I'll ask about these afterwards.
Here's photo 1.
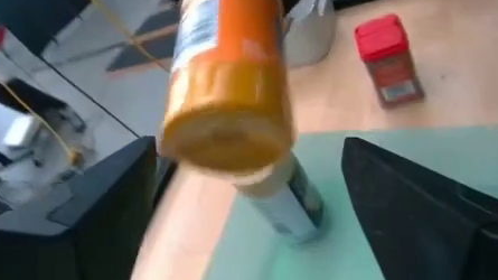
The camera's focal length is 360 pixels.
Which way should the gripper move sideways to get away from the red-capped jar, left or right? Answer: Left
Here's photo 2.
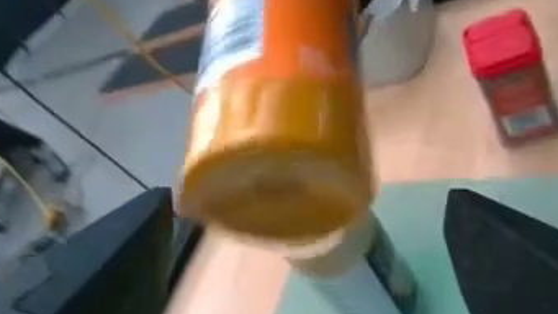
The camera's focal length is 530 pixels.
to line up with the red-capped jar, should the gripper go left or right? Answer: Right
